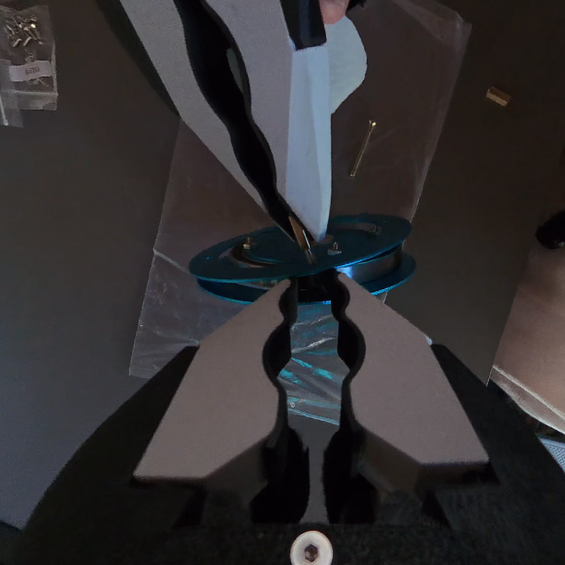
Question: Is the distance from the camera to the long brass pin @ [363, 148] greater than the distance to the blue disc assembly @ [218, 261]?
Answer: Yes

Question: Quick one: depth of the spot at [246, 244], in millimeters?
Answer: Around 192 mm

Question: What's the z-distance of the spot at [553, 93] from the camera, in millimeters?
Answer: Around 225 mm

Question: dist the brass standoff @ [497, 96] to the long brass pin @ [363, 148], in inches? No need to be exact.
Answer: Around 4 in

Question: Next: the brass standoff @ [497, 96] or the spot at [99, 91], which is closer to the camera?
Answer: The brass standoff @ [497, 96]

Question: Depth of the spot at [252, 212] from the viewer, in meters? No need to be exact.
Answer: Around 0.26 m

